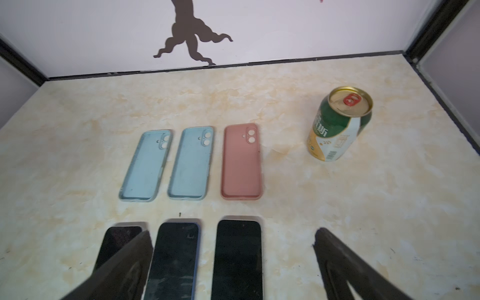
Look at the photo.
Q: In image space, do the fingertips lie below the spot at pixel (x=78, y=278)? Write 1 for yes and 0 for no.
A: 0.
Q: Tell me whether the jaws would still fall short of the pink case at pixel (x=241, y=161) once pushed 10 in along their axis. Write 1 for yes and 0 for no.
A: 0
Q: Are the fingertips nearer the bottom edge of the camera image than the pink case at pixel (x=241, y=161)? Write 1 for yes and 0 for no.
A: 1.
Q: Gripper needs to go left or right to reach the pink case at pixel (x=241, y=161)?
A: Right.
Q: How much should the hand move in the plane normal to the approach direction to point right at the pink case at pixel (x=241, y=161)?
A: Right by 0.5 in; down by 3.4 in.
